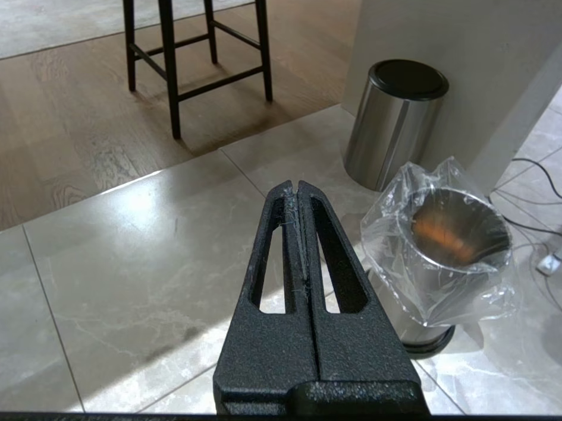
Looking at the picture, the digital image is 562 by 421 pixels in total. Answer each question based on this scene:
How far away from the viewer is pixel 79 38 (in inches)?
70.71

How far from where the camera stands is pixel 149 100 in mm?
1474

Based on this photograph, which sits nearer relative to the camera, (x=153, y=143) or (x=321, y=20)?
(x=153, y=143)

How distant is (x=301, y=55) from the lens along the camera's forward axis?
1803mm

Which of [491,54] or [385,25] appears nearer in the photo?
[491,54]

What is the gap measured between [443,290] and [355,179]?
0.62 m

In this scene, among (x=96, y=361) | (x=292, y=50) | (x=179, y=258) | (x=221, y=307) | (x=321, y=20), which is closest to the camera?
(x=96, y=361)

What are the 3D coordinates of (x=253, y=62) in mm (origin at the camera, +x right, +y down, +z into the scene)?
(-126, -669, 1742)

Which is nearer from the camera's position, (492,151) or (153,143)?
(492,151)

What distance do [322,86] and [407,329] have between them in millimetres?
1114

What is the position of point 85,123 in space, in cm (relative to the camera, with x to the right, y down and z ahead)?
(-70.2, -31.3, 135.1)

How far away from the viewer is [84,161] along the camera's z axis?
120.6cm

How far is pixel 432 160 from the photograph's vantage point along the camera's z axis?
120.0 cm

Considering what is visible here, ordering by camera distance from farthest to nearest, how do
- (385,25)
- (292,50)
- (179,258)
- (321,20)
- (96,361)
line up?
(321,20), (292,50), (385,25), (179,258), (96,361)

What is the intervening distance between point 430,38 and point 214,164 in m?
0.71

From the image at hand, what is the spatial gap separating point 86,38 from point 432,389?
2.00 meters

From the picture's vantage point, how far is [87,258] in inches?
37.20

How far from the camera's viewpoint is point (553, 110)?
5.059 feet

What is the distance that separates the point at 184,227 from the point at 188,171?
0.23 m

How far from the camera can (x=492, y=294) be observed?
64.0 centimetres

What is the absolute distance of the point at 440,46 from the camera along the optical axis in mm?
1039

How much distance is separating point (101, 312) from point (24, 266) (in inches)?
10.10

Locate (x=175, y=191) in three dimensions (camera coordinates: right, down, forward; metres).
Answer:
(-0.317, -0.055, 1.138)
